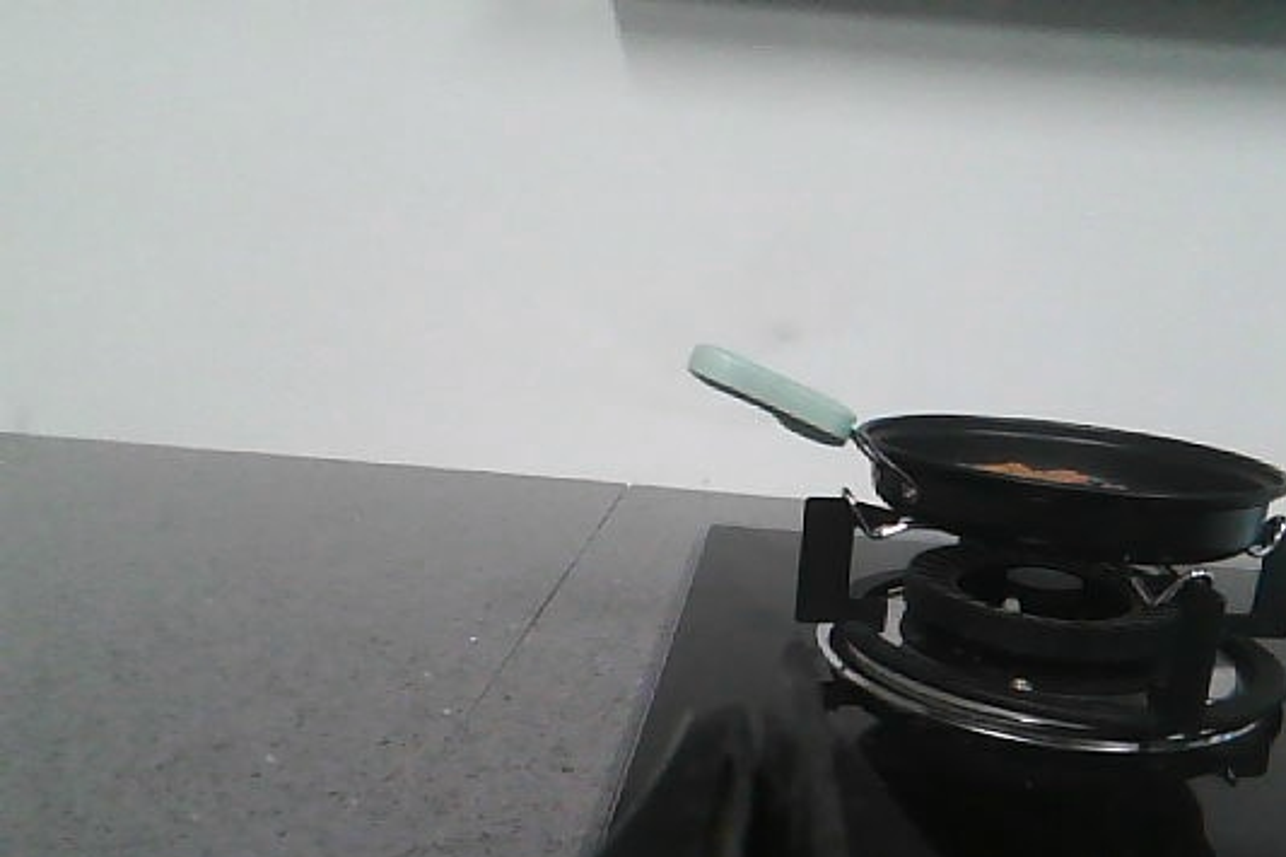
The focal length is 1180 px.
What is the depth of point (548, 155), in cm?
69.3
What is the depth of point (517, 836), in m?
0.33
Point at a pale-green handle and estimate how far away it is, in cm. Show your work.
Location: (766, 389)
Opposite edges: (690, 354), (852, 435)
Span in pixels = √((852 − 690)² + (435 − 354)²) = 181 px
Physical span ≈ 6.3 cm
Distance = focal length × physical span ÷ span in pixels = 1180 × 6.3 ÷ 181 = 41.1 cm
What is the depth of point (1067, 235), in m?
0.70
